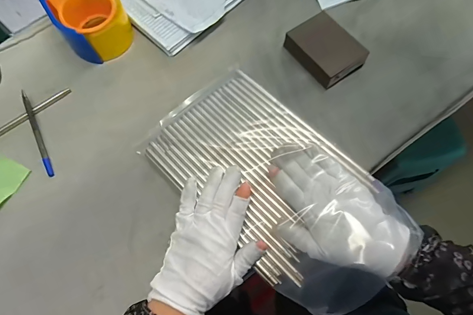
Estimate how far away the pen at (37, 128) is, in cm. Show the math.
Edges: (22, 90), (52, 177)
Actual span across the view ~ 12.7 cm
Span in pixels = sqrt((52 - 22)**2 + (177 - 90)**2) = 92 px
Focal length ~ 270 px
Distance = focal length * actual span / span in pixels = 270 * 12.7 / 92 = 37.3 cm
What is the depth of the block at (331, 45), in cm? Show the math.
Edges: (301, 23), (351, 73)
Actual span across the view ~ 9.9 cm
Span in pixels = sqrt((351 - 301)**2 + (73 - 23)**2) = 71 px
Distance = focal length * actual span / span in pixels = 270 * 9.9 / 71 = 37.6 cm
